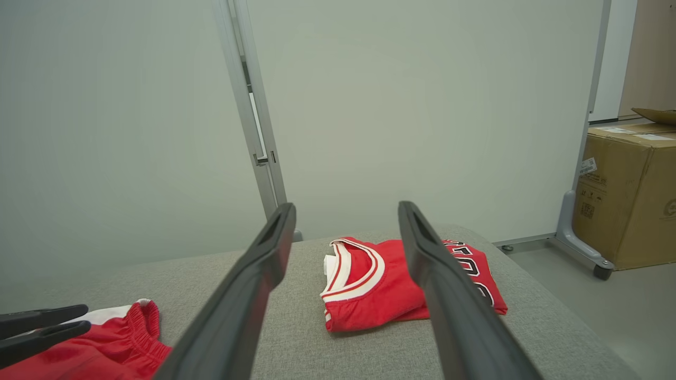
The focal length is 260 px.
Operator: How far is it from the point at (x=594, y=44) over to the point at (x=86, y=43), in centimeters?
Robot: 129.5 centimeters.
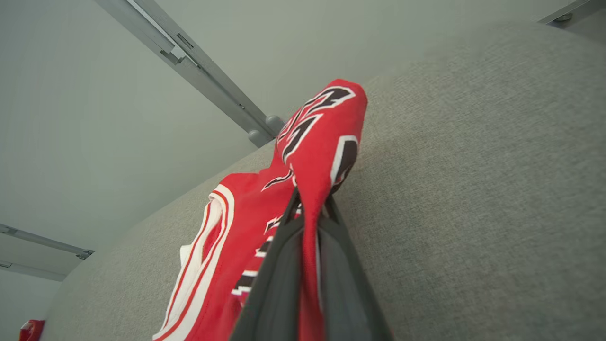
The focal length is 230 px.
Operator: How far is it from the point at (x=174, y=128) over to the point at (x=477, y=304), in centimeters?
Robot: 62.4 centimeters.
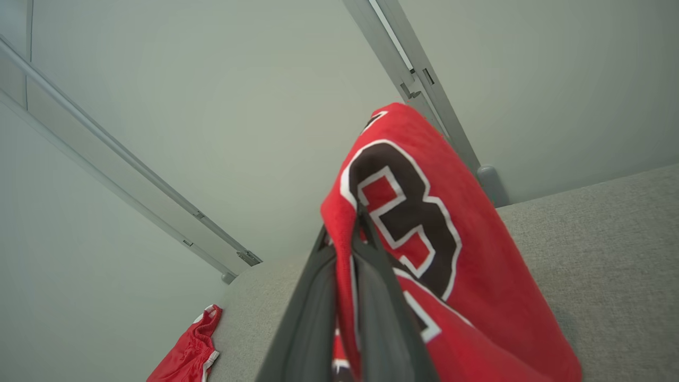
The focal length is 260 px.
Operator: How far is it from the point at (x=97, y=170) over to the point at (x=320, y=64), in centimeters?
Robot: 80.0 centimeters.
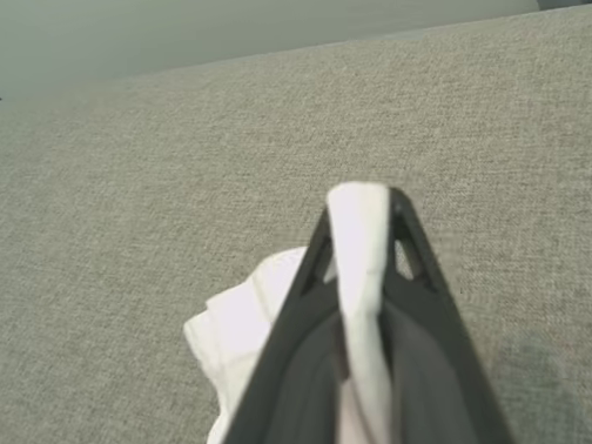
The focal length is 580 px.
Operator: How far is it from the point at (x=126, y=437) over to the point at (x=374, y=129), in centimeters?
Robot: 13.7 centimeters.
